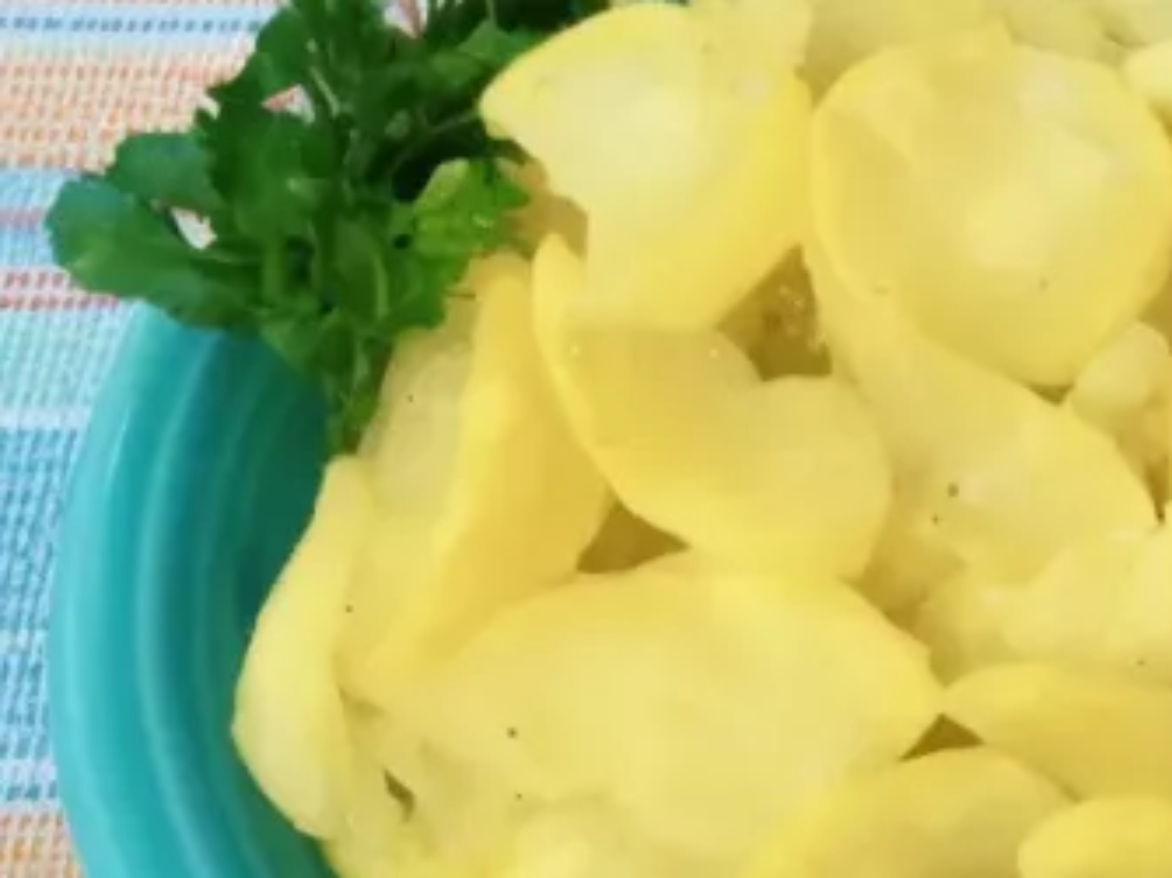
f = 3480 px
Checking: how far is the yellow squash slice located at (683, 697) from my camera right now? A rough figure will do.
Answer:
Approximately 32cm
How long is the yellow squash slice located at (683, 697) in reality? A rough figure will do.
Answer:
Approximately 5cm
